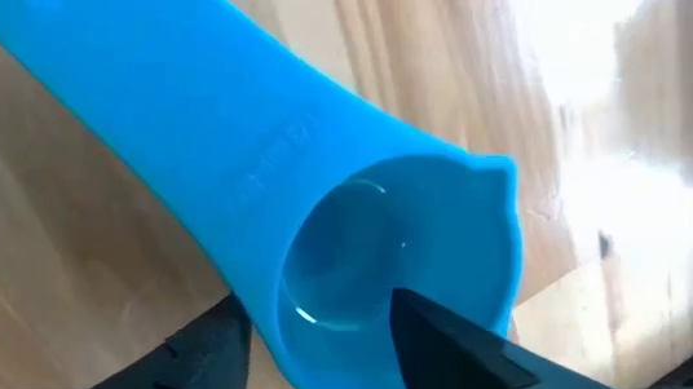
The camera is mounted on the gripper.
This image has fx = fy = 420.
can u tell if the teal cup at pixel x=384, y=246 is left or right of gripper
right
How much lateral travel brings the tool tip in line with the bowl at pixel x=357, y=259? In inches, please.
right by 0.4 inches
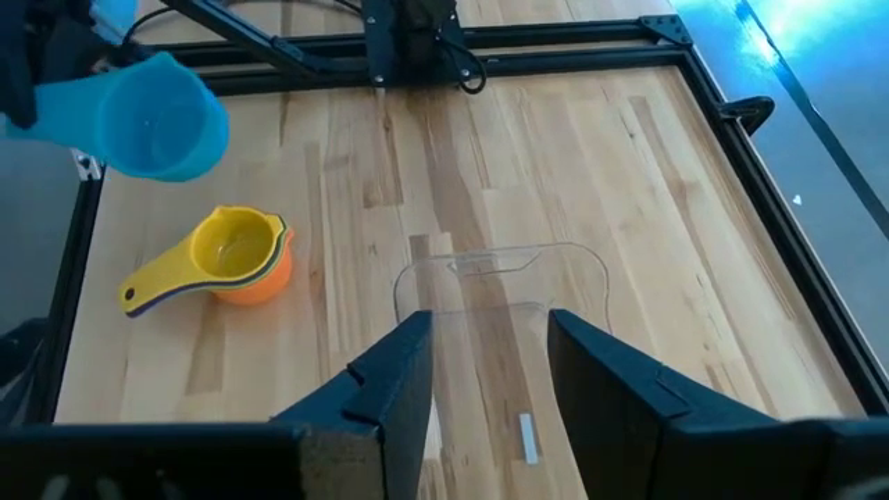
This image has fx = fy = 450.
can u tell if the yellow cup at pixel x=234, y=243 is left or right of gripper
left
